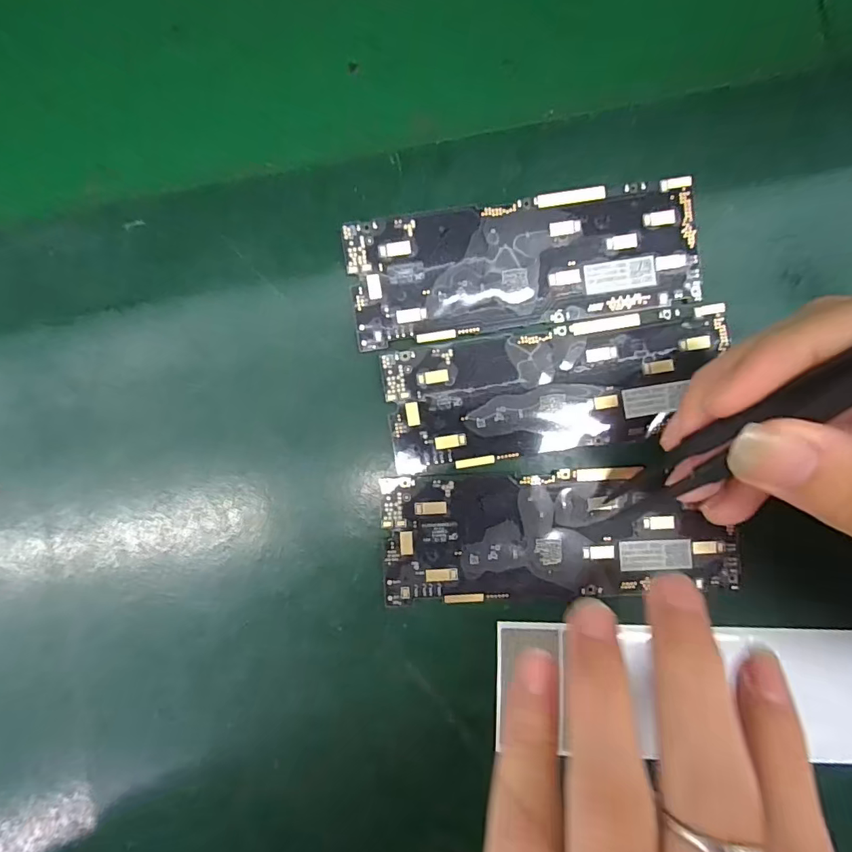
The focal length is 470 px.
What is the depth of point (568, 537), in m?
0.17
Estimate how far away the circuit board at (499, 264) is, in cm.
16.9
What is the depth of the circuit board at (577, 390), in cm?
17.0
